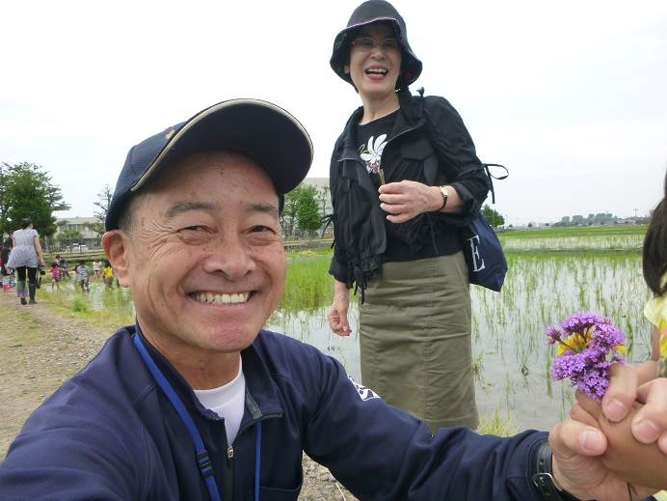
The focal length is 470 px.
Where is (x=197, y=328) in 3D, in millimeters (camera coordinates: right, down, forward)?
(-328, 188, 1129)

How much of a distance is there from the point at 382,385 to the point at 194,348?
4.41 ft

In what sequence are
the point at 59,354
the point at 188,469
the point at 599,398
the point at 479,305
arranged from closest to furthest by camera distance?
the point at 599,398 < the point at 188,469 < the point at 59,354 < the point at 479,305

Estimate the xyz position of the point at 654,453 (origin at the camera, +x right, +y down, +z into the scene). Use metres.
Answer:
(0.52, 0.33, 0.76)

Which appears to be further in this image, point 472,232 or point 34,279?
point 34,279

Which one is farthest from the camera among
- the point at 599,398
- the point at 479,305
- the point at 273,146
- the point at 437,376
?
the point at 479,305

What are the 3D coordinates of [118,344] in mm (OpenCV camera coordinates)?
(-534, 232, 1162)

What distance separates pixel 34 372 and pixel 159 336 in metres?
4.45

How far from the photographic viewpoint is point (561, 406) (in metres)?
3.71

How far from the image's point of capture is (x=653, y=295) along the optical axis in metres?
1.73

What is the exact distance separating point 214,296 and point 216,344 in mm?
113

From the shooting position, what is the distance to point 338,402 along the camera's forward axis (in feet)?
4.54

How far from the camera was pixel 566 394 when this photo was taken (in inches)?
153

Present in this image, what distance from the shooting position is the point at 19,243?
30.9 feet

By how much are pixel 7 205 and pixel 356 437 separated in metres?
35.5

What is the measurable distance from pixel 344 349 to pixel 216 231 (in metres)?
4.80

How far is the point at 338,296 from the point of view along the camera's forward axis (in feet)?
8.45

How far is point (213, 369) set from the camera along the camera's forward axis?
4.02 feet

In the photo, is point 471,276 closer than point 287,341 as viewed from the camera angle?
No

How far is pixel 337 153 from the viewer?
246 centimetres

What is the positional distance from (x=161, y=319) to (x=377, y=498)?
0.79m

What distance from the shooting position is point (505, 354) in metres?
5.11

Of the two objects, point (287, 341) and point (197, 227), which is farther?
point (287, 341)
